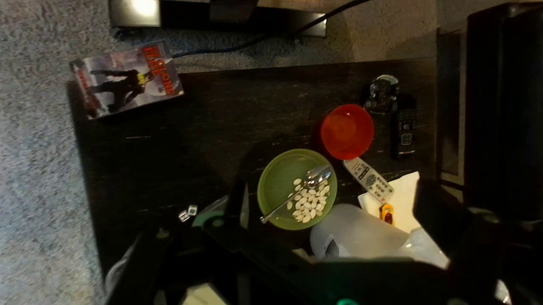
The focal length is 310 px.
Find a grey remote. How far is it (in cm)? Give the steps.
Position in the image: (369, 179)
Edges: (361, 185), (375, 170)
Apparent span = sqrt((375 - 361)^2 + (185 - 170)^2) = 21 px
Actual span: about 4.7 cm
Distance = focal length * actual span / apparent span = 310 * 4.7 / 21 = 69.4 cm
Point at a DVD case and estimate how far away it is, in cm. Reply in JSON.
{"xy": [127, 81], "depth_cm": 60.0}
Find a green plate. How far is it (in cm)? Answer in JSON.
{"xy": [275, 182], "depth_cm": 68.1}
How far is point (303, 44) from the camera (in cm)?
105.6
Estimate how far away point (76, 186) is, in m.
1.01
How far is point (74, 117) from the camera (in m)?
0.59
